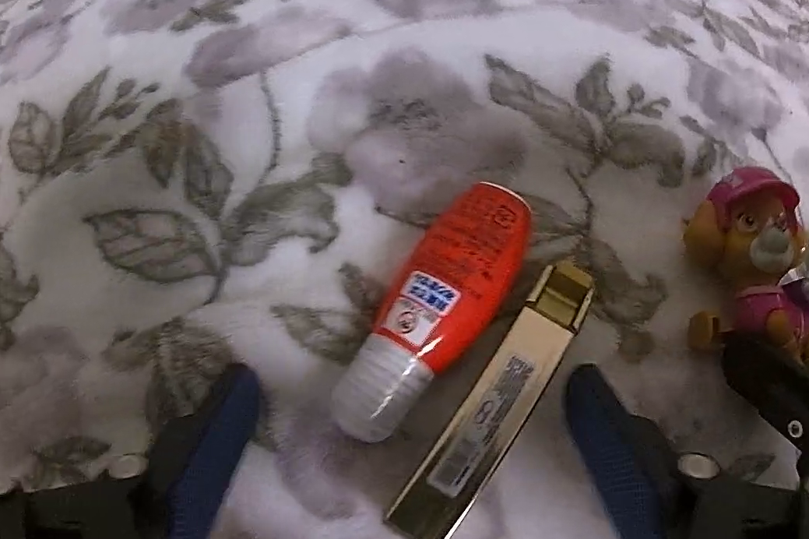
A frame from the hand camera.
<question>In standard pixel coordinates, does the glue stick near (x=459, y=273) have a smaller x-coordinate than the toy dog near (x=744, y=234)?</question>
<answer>Yes</answer>
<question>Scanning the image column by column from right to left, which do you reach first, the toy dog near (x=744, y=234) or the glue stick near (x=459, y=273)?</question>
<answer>The toy dog</answer>
